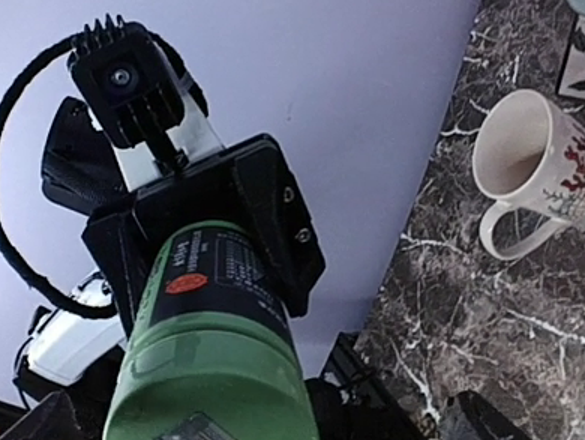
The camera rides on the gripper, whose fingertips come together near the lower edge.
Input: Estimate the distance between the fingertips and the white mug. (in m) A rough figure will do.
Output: 0.39
